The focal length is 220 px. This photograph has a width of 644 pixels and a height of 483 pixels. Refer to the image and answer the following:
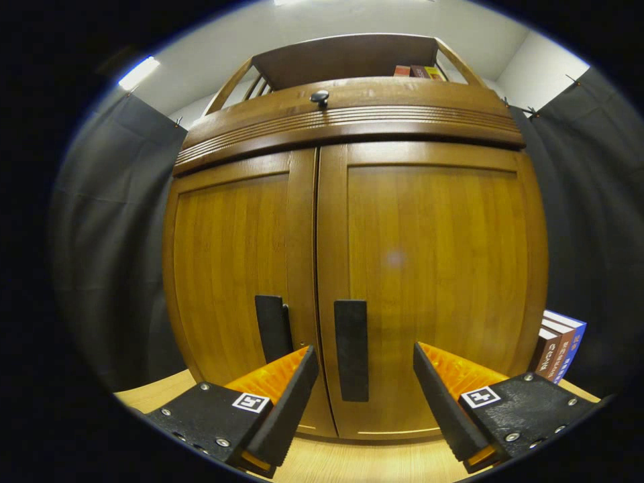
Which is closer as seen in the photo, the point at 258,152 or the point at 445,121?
the point at 445,121

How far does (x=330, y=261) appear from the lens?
0.239 metres

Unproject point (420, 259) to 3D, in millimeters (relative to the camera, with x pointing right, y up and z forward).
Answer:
(104, -22, 211)

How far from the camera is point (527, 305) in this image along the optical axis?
0.529ft

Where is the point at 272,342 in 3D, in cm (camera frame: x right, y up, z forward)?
(-6.2, -13.2, 22.3)

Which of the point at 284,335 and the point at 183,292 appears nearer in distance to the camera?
the point at 284,335

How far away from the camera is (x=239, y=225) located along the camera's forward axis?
0.919 ft

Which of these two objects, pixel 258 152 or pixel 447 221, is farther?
pixel 258 152

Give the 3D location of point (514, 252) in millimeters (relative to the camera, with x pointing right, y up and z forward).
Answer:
(220, -13, 176)

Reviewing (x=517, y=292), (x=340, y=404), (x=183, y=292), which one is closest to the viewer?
(x=517, y=292)

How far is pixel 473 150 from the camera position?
0.642 feet

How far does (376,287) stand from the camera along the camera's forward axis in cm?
22.3

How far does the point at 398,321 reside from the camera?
0.699 ft

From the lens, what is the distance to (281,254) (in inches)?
10.13

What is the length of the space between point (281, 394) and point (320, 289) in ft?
0.528

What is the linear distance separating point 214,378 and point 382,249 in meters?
0.406

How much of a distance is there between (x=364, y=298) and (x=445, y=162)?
20.3cm

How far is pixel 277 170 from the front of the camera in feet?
0.885

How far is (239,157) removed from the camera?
11.51 inches

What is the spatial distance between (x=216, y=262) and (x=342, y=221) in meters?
0.196

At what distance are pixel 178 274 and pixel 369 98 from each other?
437 mm

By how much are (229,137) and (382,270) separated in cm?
33.2

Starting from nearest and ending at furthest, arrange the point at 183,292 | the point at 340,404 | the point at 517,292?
1. the point at 517,292
2. the point at 340,404
3. the point at 183,292
